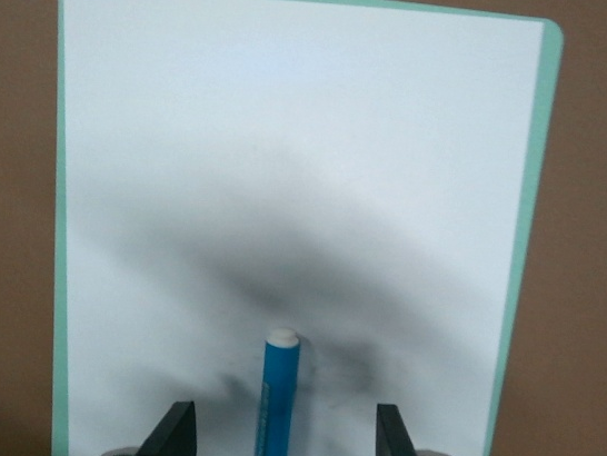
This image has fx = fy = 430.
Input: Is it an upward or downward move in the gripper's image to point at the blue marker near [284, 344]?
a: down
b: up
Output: b
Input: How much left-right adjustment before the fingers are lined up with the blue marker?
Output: Left 4 mm.
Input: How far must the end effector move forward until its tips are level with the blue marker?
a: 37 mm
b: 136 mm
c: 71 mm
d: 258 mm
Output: a
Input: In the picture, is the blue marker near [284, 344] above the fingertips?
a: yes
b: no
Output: a
